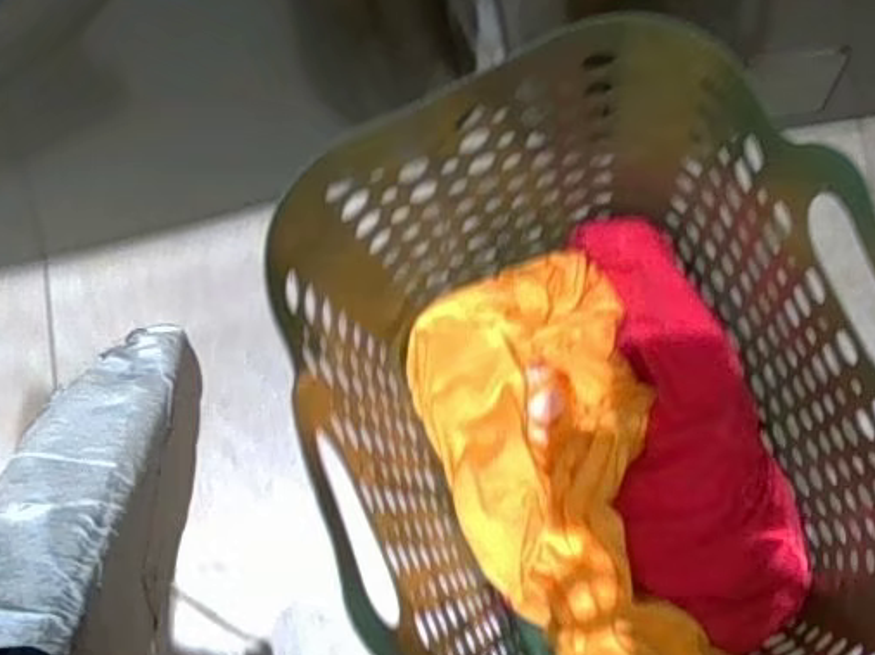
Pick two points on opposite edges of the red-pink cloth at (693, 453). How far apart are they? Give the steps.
Actual span ≈ 30.3 cm
Edge pixels: (638, 218), (741, 652)
Apparent span = √((741 - 638)² + (652 - 218)²) = 446 px
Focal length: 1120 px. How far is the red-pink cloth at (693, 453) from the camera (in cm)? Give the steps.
Distance = focal length · actual span / apparent span = 1120 · 30.3 / 446 = 76.1 cm
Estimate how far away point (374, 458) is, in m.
0.628
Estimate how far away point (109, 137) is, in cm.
72.4
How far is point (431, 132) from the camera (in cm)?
60.9
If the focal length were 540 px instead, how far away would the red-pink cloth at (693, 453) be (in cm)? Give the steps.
Distance = focal length · actual span / apparent span = 540 · 30.3 / 446 = 36.7 cm
